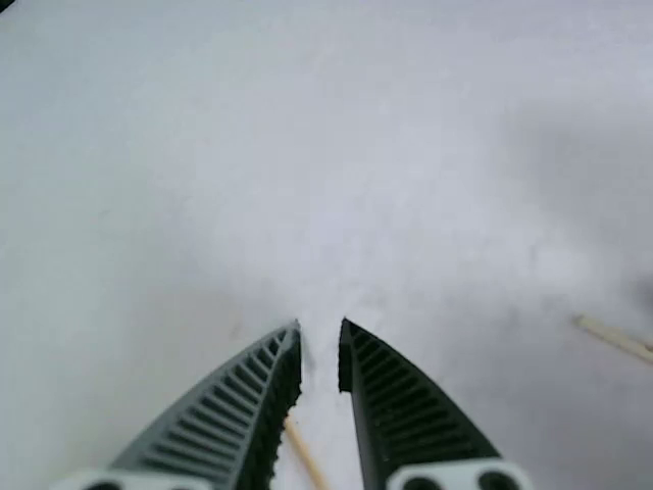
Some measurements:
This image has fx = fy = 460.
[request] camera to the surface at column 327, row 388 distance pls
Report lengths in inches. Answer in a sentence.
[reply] Along the camera's viewing axis, the surface at column 327, row 388 is 8.2 inches out.
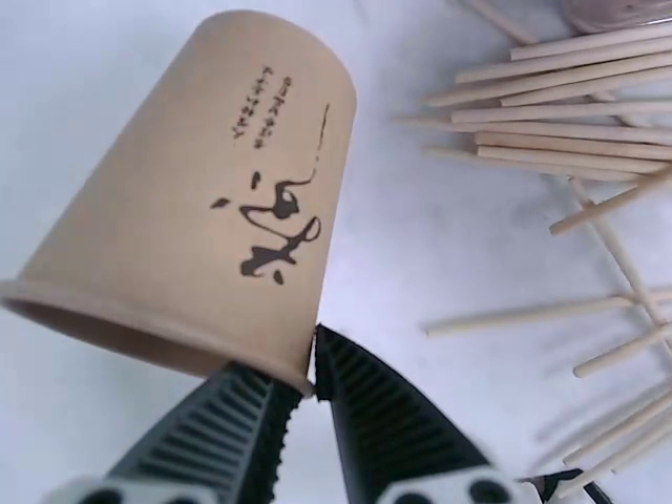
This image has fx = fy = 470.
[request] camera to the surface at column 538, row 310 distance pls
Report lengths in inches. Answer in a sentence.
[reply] Along the camera's viewing axis, the surface at column 538, row 310 is 9.1 inches out.
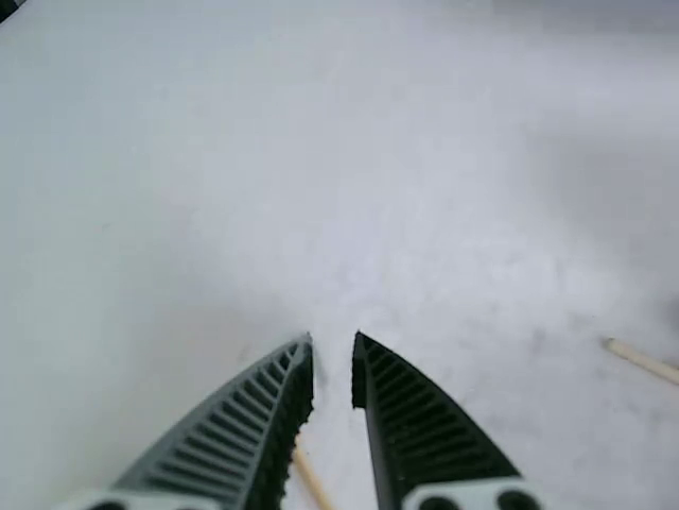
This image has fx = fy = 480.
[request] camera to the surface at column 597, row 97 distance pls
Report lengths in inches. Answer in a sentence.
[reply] Along the camera's viewing axis, the surface at column 597, row 97 is 11.6 inches out.
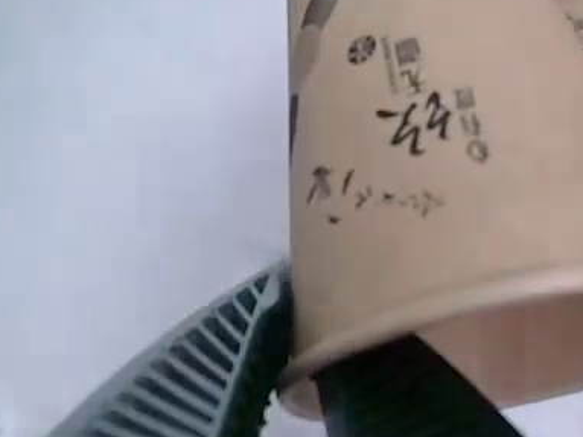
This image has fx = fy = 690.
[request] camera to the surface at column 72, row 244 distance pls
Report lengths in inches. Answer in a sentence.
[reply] Along the camera's viewing axis, the surface at column 72, row 244 is 17.5 inches out.
